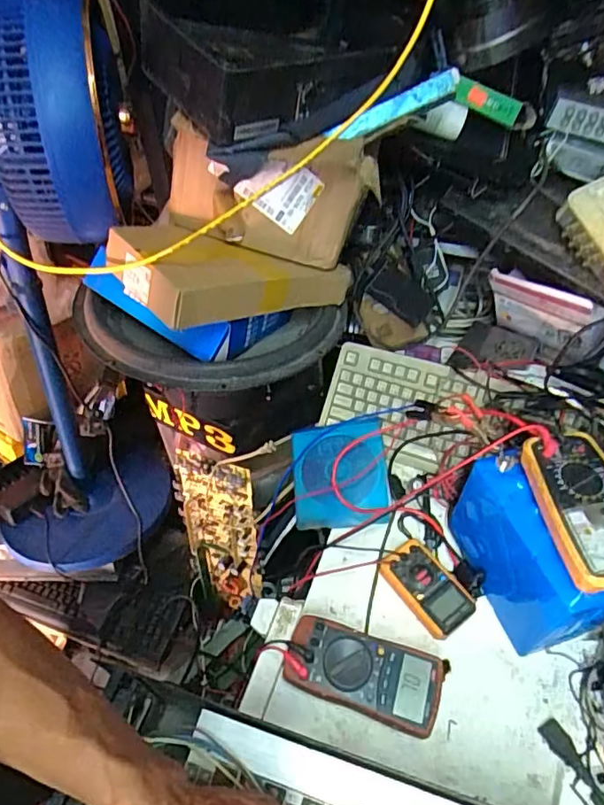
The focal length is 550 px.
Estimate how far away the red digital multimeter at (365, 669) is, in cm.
61.9
